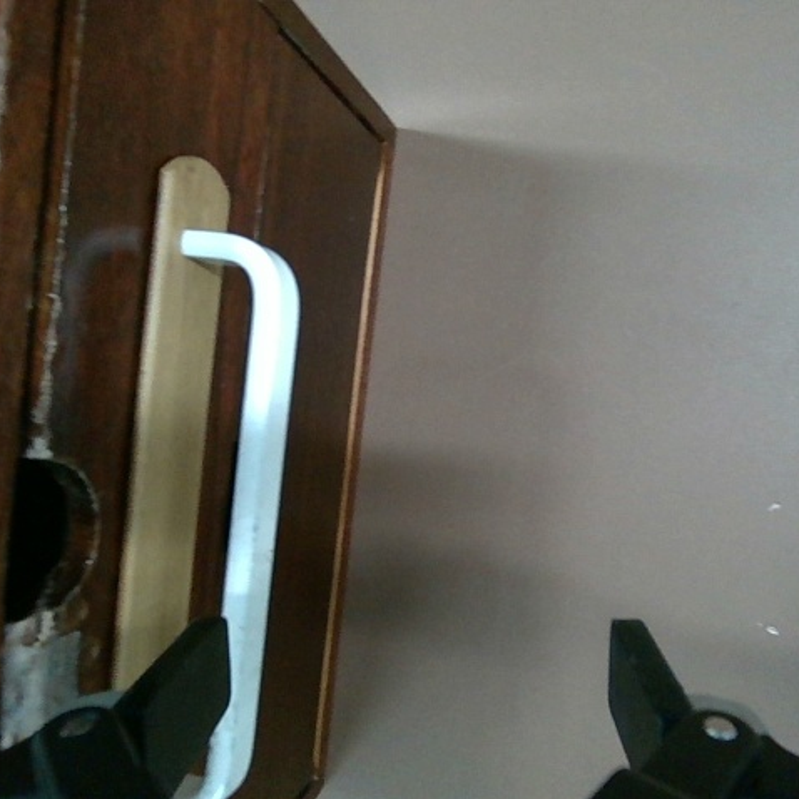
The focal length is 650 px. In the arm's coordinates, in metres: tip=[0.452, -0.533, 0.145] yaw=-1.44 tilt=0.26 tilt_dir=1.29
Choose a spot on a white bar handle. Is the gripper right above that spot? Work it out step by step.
White bar handle: at (263, 435)
Going straight down, the gripper lands at: (515, 539)
Error right in the image ≈ -0.042 m
Error up in the image ≈ 0.056 m
Image right, in the arm's axes = (cos(yaw), sin(yaw)) = (cos(-1.44), sin(-1.44)) = (0.130, -0.991)
Image up, in the arm's axes = (-sin(yaw), cos(yaw)) = (0.991, 0.130)
Move = error right * image right + error up * image up = -0.042 * (0.130, -0.991) + 0.056 * (0.991, 0.130) = (0.050, 0.049) m
Target = tip + move = (0.452, -0.533) + (0.050, 0.049) = (0.502, -0.484) m
Length of the move = sqrt(0.050^2 + 0.049^2) = 0.070 m
Lined up (within 0.02 m)? 0.070 >= 0.02, so no
